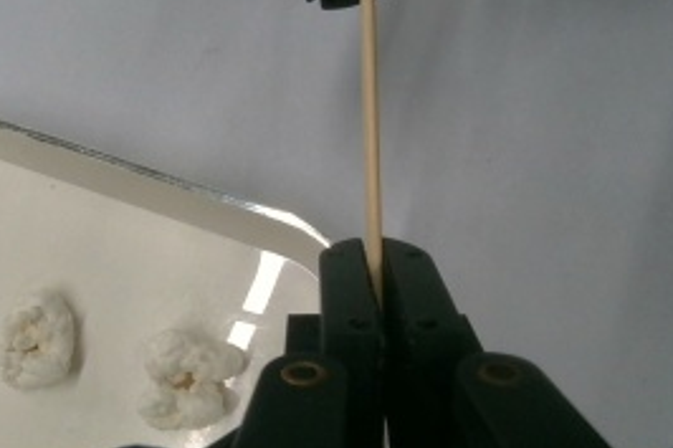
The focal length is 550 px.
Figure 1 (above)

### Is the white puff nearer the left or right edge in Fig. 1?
left

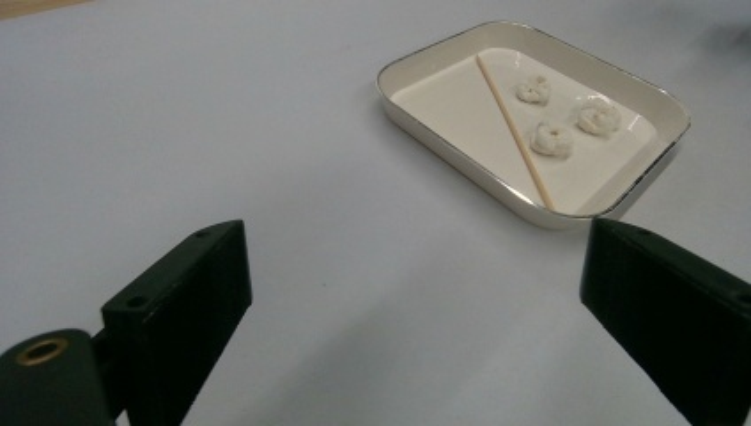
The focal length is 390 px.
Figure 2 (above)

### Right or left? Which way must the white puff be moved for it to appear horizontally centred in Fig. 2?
left

